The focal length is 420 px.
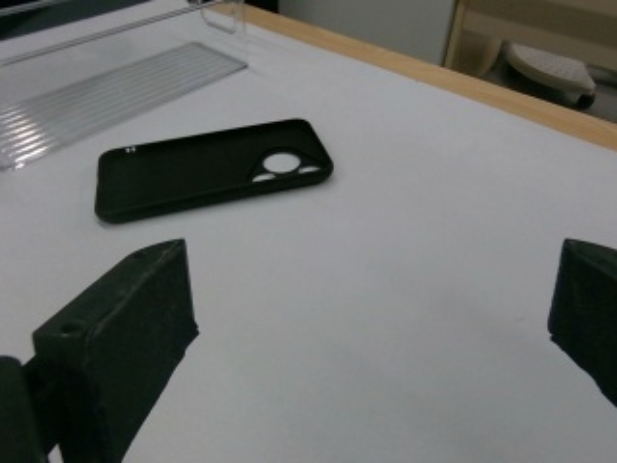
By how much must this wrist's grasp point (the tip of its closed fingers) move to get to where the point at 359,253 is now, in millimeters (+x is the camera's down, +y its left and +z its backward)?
(8, -17, -152)

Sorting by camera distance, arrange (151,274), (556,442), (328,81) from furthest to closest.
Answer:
(328,81)
(556,442)
(151,274)

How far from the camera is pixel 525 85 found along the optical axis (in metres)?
1.75

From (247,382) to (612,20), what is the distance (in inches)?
55.79

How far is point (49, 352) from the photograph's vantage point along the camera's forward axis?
0.06m

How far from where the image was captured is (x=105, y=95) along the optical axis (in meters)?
0.40

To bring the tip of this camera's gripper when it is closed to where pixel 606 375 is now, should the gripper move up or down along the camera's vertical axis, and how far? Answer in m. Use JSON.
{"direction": "down", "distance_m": 0.021}

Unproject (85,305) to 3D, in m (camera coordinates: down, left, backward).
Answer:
(0.012, 0.036, -0.071)

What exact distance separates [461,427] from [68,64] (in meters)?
0.35

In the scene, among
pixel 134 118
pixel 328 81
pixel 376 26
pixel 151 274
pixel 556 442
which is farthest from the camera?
pixel 376 26

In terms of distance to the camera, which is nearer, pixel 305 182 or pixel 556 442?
pixel 556 442

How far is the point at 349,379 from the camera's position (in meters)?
0.20

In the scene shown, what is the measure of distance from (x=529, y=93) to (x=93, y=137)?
1826 mm

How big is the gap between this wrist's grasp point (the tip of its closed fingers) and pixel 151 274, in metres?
0.06

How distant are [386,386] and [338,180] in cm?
16.2

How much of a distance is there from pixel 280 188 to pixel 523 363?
18.9cm

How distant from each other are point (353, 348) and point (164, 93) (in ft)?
1.03

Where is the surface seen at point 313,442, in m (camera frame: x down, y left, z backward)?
(0.093, -0.002, -0.185)

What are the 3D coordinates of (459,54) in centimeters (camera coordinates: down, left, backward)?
(-63.5, -54.5, -147.0)

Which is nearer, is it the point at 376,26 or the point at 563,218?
the point at 563,218

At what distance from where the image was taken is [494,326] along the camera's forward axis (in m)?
0.23

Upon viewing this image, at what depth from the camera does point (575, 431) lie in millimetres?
185

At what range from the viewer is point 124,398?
0.07 meters

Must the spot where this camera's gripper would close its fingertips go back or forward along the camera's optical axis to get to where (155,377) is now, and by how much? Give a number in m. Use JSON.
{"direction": "back", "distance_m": 0.031}

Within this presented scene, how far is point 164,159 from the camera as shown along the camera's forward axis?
0.33m

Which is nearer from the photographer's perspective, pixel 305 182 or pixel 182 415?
pixel 182 415

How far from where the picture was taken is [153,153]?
0.34 meters
